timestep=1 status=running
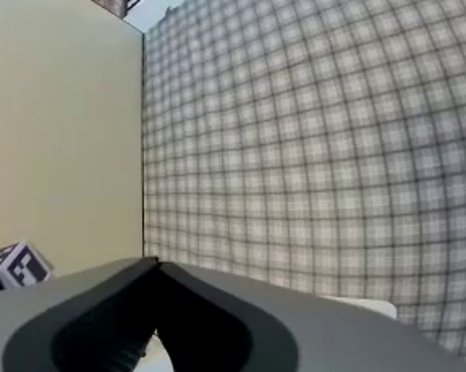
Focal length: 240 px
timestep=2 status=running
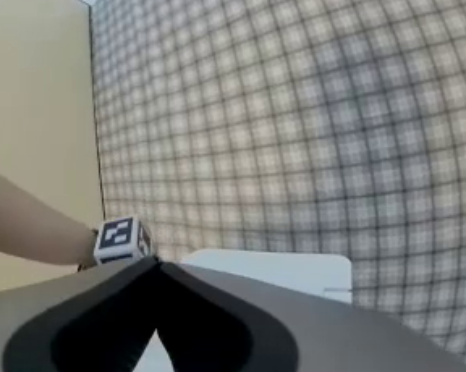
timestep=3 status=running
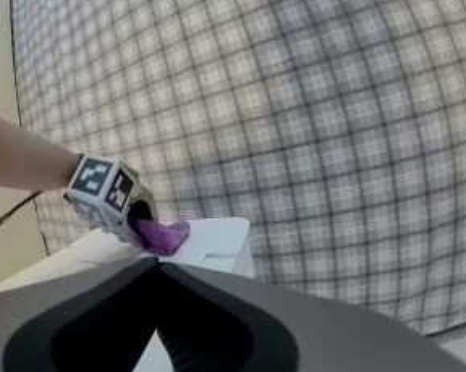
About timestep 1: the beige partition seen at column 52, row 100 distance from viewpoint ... 751 mm
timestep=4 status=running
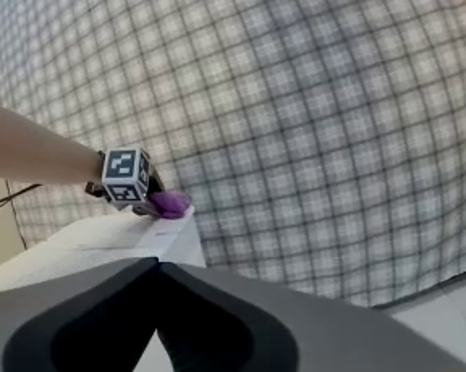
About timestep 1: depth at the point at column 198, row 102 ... 1008 mm
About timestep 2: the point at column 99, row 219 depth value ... 1112 mm
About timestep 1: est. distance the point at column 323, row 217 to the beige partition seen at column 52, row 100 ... 1062 mm
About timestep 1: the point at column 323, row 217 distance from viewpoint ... 755 mm
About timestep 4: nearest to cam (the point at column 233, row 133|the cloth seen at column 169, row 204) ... the cloth seen at column 169, row 204
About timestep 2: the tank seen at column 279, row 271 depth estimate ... 552 mm
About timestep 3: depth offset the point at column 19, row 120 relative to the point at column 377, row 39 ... 408 mm
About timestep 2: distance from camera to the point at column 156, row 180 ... 930 mm
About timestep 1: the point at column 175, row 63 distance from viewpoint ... 1085 mm
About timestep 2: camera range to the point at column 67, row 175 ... 940 mm
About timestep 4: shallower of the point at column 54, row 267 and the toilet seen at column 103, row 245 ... the point at column 54, row 267
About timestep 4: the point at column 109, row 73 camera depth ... 641 mm
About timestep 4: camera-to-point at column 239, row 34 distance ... 570 mm
